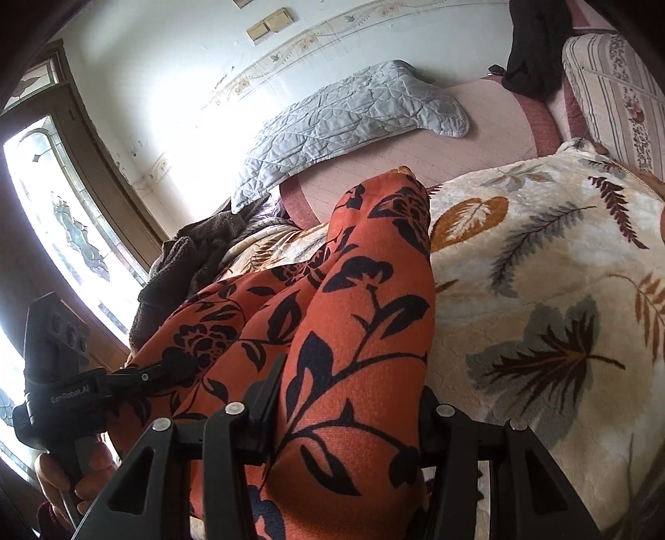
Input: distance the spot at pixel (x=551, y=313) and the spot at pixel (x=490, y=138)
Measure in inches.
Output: 18.6
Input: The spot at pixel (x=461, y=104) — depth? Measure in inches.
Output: 17.0
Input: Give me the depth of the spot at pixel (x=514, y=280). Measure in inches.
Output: 9.3
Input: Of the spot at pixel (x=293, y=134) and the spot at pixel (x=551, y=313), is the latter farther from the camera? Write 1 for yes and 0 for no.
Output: 0
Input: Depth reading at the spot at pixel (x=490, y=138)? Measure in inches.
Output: 16.9
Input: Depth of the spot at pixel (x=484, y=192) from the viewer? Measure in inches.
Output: 15.1
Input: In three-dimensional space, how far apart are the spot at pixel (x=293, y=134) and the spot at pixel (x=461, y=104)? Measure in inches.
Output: 16.4
